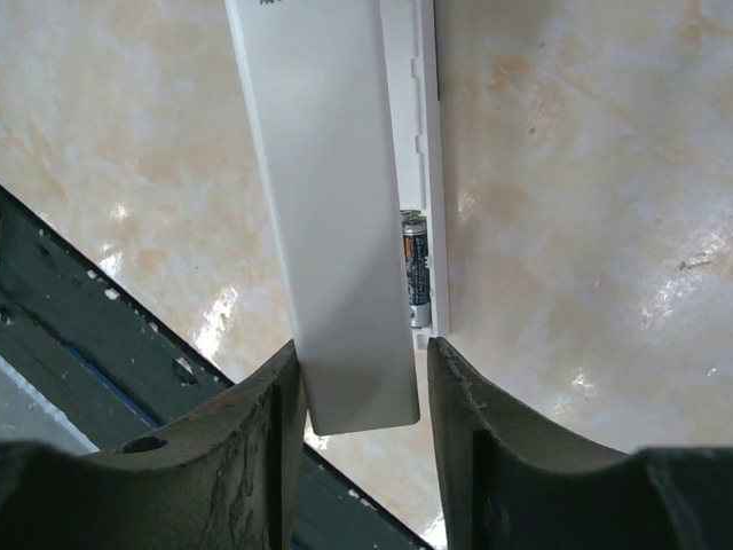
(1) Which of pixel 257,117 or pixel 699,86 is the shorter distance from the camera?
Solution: Pixel 257,117
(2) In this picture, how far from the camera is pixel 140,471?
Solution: 4.4 cm
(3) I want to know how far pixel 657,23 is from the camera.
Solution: 16.1 cm
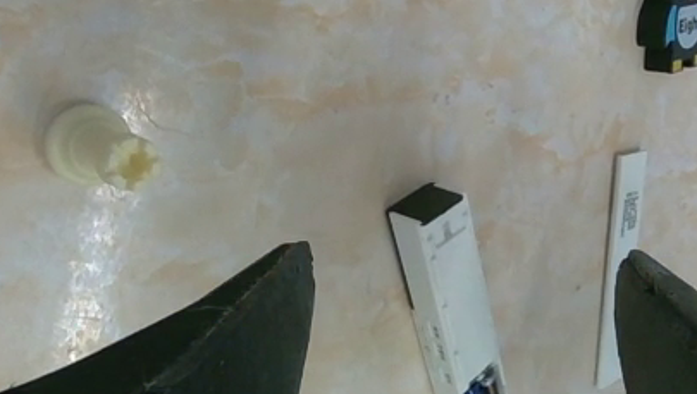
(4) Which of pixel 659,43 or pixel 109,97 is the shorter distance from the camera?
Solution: Pixel 109,97
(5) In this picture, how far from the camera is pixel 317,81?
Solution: 28.1 cm
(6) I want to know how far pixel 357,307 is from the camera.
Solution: 31.8 cm
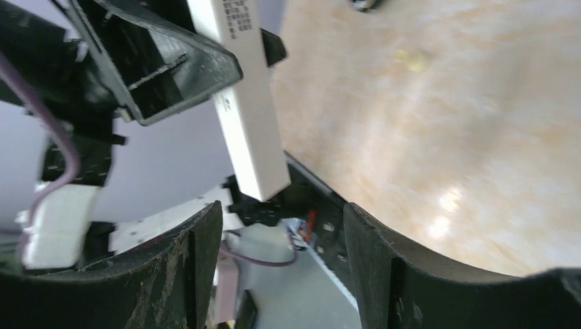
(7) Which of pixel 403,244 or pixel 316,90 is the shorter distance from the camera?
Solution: Pixel 403,244
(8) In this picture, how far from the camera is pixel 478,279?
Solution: 5.6 cm
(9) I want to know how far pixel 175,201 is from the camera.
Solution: 76.5 cm
